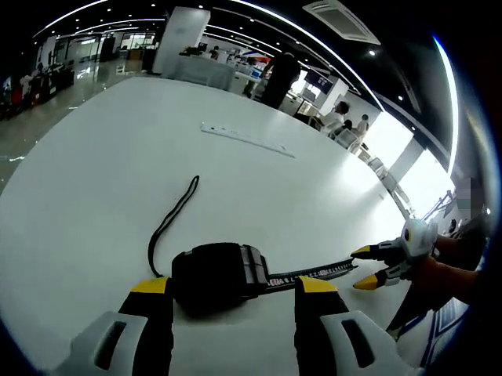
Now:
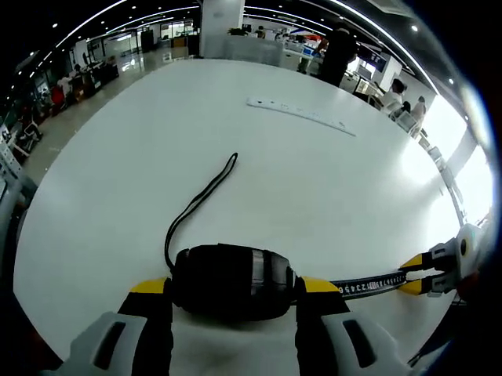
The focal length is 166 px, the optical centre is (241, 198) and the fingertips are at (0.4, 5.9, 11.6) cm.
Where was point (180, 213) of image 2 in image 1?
[159, 226]
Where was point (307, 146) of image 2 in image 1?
[255, 168]
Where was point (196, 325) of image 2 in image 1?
[189, 324]
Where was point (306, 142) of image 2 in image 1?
[254, 166]
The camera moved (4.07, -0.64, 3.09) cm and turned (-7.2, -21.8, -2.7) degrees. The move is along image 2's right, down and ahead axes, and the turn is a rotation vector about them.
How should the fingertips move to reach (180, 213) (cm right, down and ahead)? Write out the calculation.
Match in image 1: (159, 226)
Lens distortion: too large to triangulate
Depth by eye ≈ 18.8 cm
Right of the camera ≈ -7.2 cm
Down from the camera ≈ 1.8 cm
Offset = (right, down, depth) - fingertips = (-7.2, 1.8, 18.8) - (0.4, 5.9, 11.6) = (-7.6, -4.1, 7.2) cm
Between the fingers? no
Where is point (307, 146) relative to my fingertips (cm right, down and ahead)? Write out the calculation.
Match in image 1: (255, 168)
Lens distortion: too large to triangulate
Depth by eye ≈ 27.5 cm
Right of the camera ≈ 12.0 cm
Down from the camera ≈ -9.5 cm
Offset = (right, down, depth) - fingertips = (12.0, -9.5, 27.5) - (0.4, 5.9, 11.6) = (11.6, -15.4, 15.9) cm
Between the fingers? no
